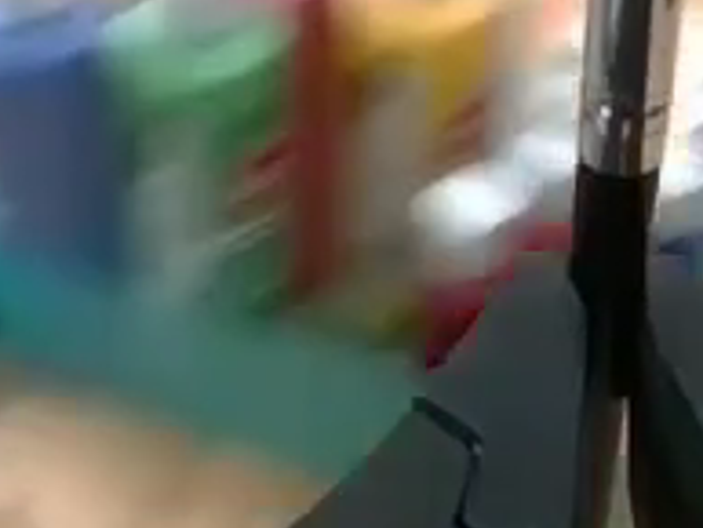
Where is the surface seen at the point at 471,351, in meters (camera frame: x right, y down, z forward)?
(0.009, 0.006, 0.086)

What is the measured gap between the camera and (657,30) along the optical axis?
0.095m

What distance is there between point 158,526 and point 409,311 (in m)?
0.112

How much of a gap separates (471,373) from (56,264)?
31.9cm

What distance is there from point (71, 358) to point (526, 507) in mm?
362

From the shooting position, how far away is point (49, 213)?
1.226 ft

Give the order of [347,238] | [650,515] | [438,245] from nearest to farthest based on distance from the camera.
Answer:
[650,515]
[438,245]
[347,238]

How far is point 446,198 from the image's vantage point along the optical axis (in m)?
0.355

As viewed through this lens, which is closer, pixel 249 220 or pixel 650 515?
pixel 650 515

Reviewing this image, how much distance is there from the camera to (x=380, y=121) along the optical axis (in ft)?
1.265

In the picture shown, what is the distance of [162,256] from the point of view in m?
0.382

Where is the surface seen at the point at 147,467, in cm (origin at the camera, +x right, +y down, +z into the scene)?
(-6.5, 6.5, 40.7)

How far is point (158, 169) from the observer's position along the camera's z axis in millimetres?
359

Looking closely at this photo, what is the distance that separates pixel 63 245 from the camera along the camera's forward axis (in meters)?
0.383

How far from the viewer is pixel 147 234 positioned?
380 millimetres

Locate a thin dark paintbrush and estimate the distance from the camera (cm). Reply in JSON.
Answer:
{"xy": [621, 12], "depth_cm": 9.5}

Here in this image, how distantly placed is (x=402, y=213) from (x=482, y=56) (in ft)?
0.205
